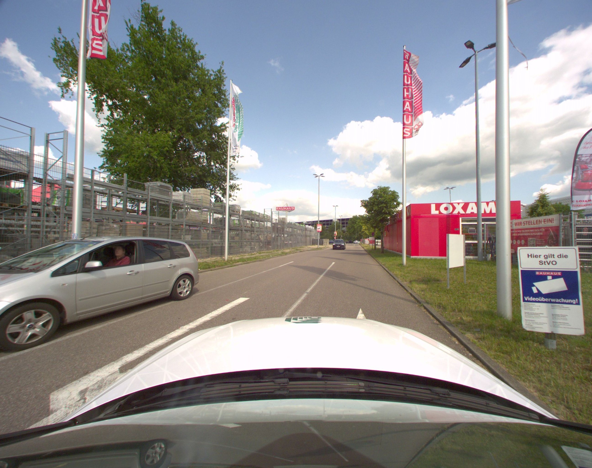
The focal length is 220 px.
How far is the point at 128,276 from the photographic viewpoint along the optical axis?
14.3 feet

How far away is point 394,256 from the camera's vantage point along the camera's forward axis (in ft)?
51.2

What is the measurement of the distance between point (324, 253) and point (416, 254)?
10.8 metres

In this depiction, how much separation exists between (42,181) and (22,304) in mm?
7104

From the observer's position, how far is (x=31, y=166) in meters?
8.38

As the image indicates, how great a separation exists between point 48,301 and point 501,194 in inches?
297

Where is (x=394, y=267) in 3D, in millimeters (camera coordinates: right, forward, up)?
(4687, 10976, -1706)

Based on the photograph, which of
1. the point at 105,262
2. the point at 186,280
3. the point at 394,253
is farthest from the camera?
the point at 394,253

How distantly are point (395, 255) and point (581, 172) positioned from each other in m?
9.79

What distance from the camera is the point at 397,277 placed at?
28.0 feet

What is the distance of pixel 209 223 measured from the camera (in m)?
16.1

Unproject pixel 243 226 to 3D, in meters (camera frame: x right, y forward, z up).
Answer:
(-5.36, 21.00, 0.59)

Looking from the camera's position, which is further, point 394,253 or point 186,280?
point 394,253

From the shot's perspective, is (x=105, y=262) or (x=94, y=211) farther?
(x=94, y=211)

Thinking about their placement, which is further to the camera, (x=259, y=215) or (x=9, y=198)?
(x=259, y=215)

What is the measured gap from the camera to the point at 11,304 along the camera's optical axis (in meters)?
2.94

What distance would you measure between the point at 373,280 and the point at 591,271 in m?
7.82

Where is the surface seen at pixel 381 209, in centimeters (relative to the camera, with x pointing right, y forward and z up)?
(755, 2058, 209)

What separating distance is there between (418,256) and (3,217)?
1849 cm

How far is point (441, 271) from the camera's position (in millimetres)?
9392

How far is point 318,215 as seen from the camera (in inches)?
1474

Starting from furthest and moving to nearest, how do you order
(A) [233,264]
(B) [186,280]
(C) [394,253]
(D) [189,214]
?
(C) [394,253]
(D) [189,214]
(A) [233,264]
(B) [186,280]

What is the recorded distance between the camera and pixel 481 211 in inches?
492
